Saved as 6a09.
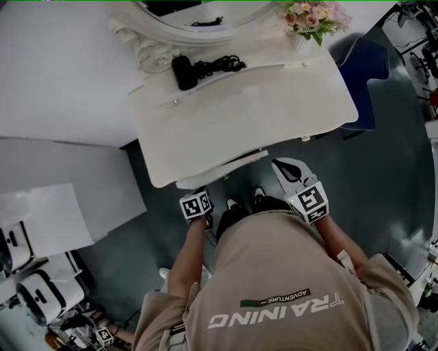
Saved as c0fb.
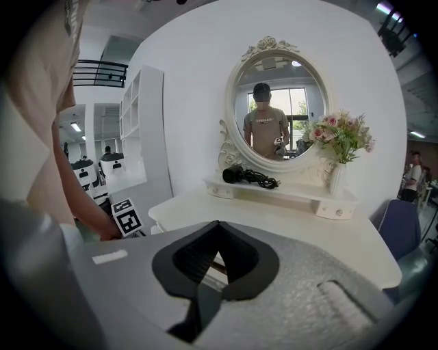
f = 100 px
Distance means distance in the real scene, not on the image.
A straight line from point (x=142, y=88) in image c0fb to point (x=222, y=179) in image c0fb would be 1056 mm long.
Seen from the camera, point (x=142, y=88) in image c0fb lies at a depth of 642 mm.
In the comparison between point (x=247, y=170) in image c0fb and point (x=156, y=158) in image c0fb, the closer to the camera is point (x=247, y=170) in image c0fb.
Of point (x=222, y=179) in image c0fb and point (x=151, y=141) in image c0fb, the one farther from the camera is point (x=151, y=141) in image c0fb.
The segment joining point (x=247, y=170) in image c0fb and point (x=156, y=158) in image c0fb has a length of 851 mm.
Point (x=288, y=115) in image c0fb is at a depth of 408 mm.
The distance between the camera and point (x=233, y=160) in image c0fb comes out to 565 mm.
